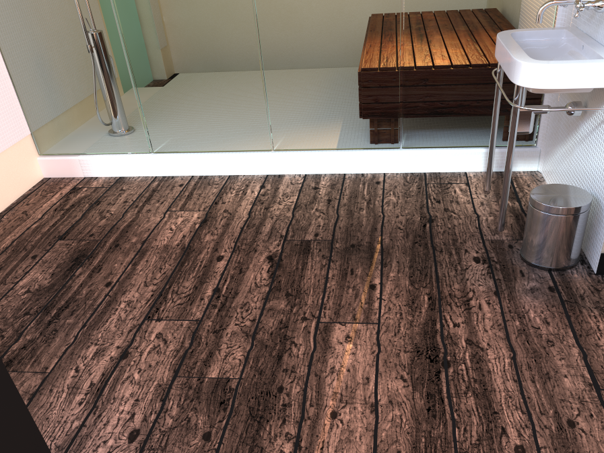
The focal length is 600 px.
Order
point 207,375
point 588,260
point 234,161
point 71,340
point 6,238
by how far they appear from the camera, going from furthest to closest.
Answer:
point 234,161
point 6,238
point 588,260
point 71,340
point 207,375

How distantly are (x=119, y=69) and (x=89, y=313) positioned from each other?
144cm

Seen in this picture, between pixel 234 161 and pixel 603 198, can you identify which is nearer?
pixel 603 198

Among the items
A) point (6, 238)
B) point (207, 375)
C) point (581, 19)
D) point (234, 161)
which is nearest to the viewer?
point (207, 375)

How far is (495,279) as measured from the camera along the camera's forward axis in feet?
7.34

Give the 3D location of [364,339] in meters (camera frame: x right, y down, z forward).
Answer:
(0.21, 0.38, 1.99)

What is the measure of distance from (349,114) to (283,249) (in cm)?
92

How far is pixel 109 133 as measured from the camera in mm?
3324

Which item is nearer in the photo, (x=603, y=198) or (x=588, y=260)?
(x=603, y=198)

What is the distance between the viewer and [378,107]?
305cm

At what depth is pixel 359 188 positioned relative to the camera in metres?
3.06

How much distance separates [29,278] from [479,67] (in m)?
2.25

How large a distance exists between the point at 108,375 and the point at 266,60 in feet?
5.75

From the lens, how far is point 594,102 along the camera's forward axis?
2.27 meters

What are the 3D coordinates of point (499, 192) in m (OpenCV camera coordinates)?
(0.97, -0.17, 2.90)

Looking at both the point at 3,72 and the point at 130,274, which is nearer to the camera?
the point at 130,274

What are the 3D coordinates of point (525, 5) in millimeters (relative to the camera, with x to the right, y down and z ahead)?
(1014, -1001, 2721)

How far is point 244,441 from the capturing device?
1653 millimetres

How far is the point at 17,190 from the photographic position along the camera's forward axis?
10.7 feet

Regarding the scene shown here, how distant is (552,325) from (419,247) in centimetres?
67

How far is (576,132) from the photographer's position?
248 cm

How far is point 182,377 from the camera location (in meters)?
1.90

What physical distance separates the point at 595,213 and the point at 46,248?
2.32 metres
